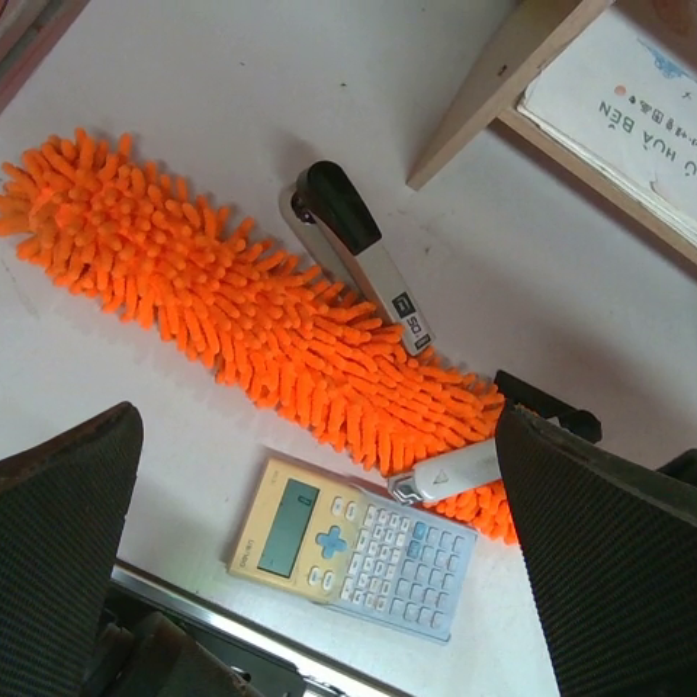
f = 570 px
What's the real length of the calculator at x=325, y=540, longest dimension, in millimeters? Around 158 mm, longest side.
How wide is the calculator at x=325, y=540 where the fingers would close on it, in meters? Maybe 0.077 m.
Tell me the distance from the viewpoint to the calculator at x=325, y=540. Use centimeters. The depth is 37.2 cm.
